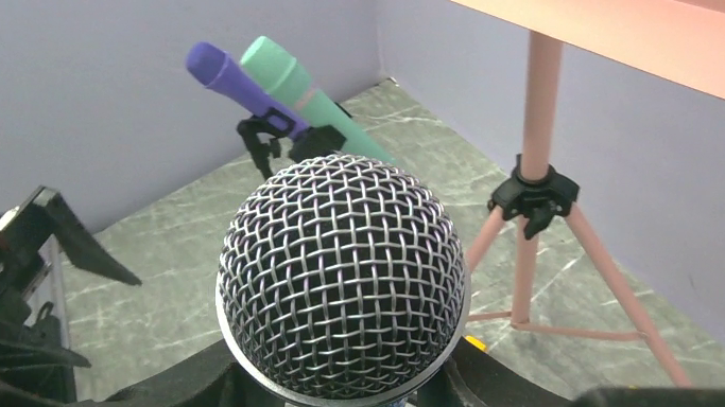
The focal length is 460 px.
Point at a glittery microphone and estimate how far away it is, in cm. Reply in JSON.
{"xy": [344, 292], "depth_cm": 7.2}
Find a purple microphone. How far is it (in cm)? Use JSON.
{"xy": [213, 68], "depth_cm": 52.7}
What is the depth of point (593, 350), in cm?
52.8
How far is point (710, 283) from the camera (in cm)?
48.5
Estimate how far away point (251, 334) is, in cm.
8.3
